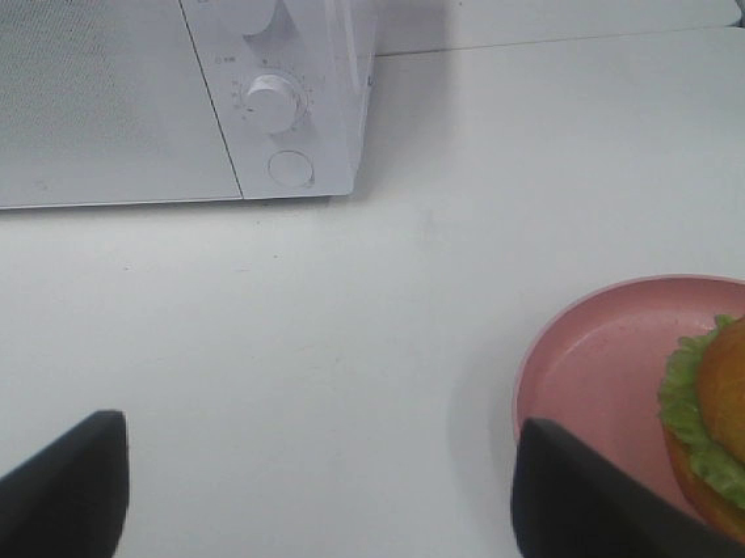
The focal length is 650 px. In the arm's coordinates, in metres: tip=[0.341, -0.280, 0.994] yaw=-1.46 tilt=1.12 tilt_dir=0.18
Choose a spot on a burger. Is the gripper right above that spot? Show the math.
Burger: at (716, 421)
Where the gripper would land: below the picture
Gap right in the picture ≈ 0.149 m
Gap up in the picture ≈ 0.091 m
Picture right, in the arm's axes = (cos(yaw), sin(yaw)) = (cos(-1.46), sin(-1.46)) = (0.111, -0.994)
Picture up, in the arm's axes = (-sin(yaw), cos(yaw)) = (0.994, 0.111)
Move = gap right * picture right + gap up * picture up = 0.149 * (0.111, -0.994) + 0.091 * (0.994, 0.111) = (0.107, -0.138) m
Goal = tip + move = (0.341, -0.280) + (0.107, -0.138) = (0.448, -0.418) m
Distance to move = sqrt(0.107^2 + (-0.138)^2) = 0.175 m
Lined up (within 0.02 m)? 0.175 >= 0.02, so no
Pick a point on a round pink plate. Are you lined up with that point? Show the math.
Round pink plate: at (594, 381)
Where the gripper would land: below the picture
Gap right in the picture ≈ 0.128 m
Gap up in the picture ≈ 0.160 m
Picture right, in the arm's axes = (cos(yaw), sin(yaw)) = (cos(-1.46), sin(-1.46)) = (0.111, -0.994)
Picture up, in the arm's axes = (-sin(yaw), cos(yaw)) = (0.994, 0.111)
Move = gap right * picture right + gap up * picture up = 0.128 * (0.111, -0.994) + 0.160 * (0.994, 0.111) = (0.173, -0.109) m
Goal = tip + move = (0.341, -0.280) + (0.173, -0.109) = (0.514, -0.389) m
Distance to move = sqrt(0.173^2 + (-0.109)^2) = 0.204 m
Lined up (within 0.02 m)? 0.204 >= 0.02, so no
